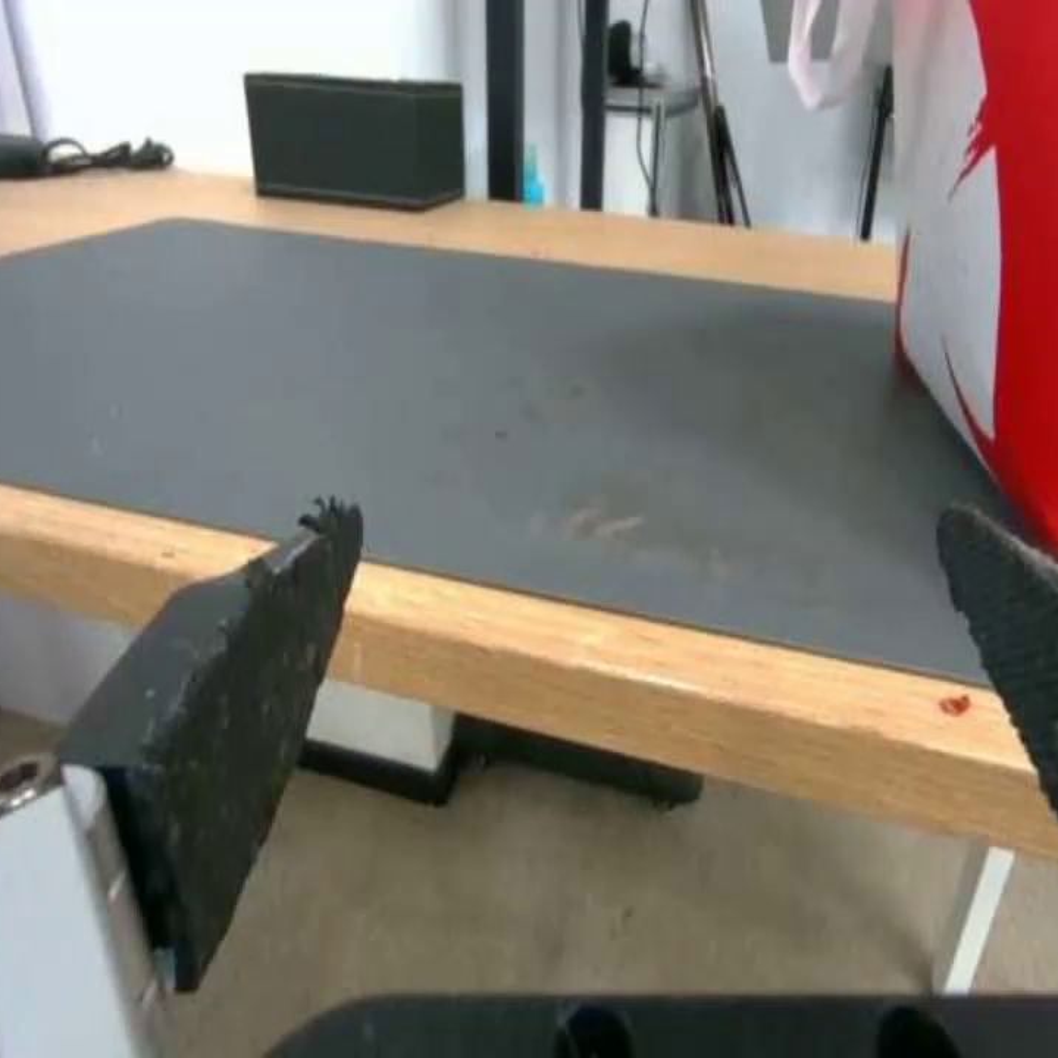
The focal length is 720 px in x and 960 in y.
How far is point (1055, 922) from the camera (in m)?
1.090
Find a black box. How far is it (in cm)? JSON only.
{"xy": [334, 137], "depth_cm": 75.6}
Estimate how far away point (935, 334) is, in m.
0.328
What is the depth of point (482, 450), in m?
0.318
